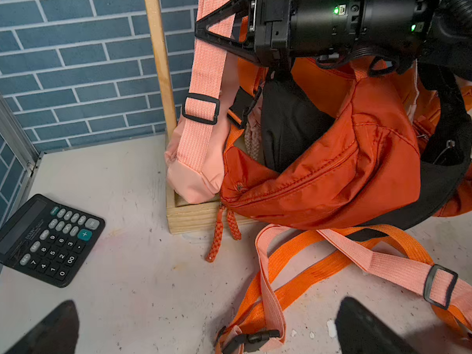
Operator: Could you tell me how far to the left or right the rack @ x=193, y=215 is from the fingers? Measure in inches.
Robot: left 0.9
Operator: Along the approach vector, what's the offset from the TCP to the rack @ x=193, y=215? Measure in inches. Digits only.
Robot: 11.1
